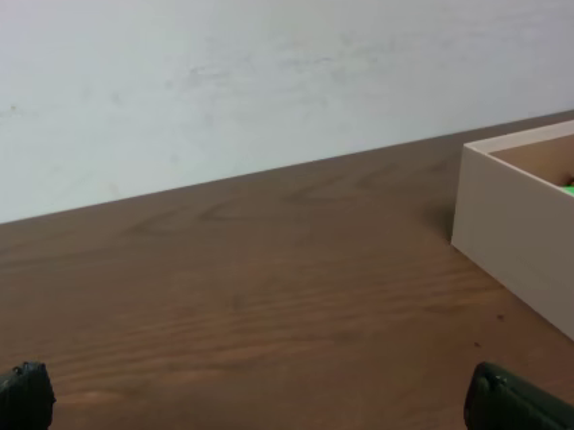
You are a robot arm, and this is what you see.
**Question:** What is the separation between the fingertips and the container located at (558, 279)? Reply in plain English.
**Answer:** The straight-line distance between the gripper tips and the container located at (558, 279) is 30.1 centimeters.

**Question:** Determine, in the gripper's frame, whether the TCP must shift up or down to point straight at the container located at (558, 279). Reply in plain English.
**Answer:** To aim directly at the container located at (558, 279), the end effector must shift, in its own frame, down.

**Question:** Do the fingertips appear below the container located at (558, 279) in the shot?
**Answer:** Yes.

